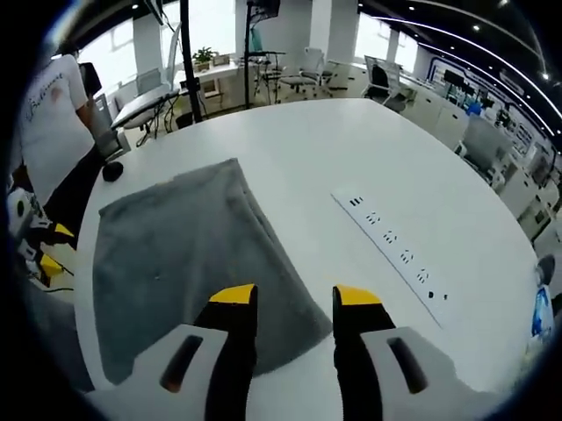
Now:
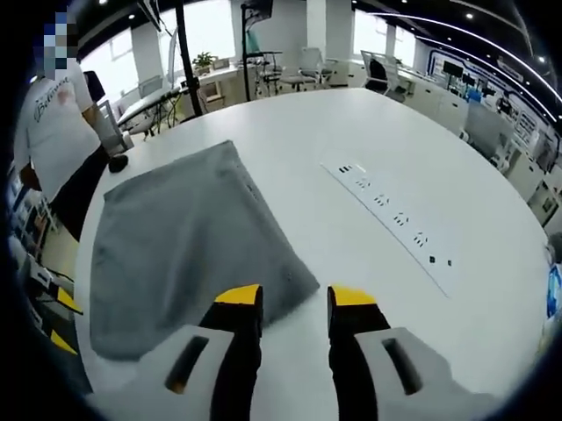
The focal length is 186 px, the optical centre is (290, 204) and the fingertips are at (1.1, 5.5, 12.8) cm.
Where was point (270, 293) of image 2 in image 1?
[278, 329]
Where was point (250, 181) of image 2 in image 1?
[259, 210]
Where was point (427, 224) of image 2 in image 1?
[429, 260]
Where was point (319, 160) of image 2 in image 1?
[323, 185]
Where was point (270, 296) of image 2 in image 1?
[278, 332]
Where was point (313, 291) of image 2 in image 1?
[324, 335]
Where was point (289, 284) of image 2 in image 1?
[299, 322]
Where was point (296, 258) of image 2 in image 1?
[307, 298]
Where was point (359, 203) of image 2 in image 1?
[368, 240]
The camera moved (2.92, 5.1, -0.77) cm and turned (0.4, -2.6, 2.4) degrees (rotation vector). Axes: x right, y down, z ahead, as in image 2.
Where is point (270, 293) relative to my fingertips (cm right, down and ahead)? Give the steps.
Match in image 1: (278, 329)
Lens distortion: too large to triangulate
Depth ≈ 17.6 cm
Right of the camera ≈ -2.1 cm
Down from the camera ≈ 9.2 cm
Offset = (right, down, depth) - fingertips = (-2.1, 9.2, 17.6) - (1.1, 5.5, 12.8) = (-3.2, 3.7, 4.8) cm
Is that point where the fingertips would close? no
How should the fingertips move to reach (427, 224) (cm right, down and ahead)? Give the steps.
Match in image 1: (429, 260)
Lens distortion: too large to triangulate
Depth ≈ 22.2 cm
Right of the camera ≈ 20.6 cm
Down from the camera ≈ 2.9 cm
Offset = (right, down, depth) - fingertips = (20.6, 2.9, 22.2) - (1.1, 5.5, 12.8) = (19.5, -2.6, 9.4) cm
Is that point where the fingertips would close? no
